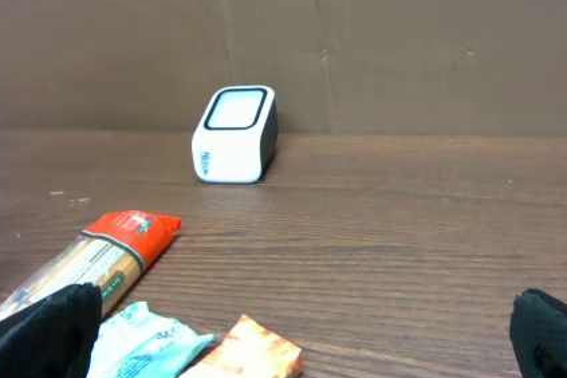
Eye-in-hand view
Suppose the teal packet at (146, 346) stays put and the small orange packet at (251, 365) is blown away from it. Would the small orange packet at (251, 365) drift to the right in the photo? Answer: Yes
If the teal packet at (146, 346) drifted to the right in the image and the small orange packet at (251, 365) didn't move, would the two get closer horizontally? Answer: Yes
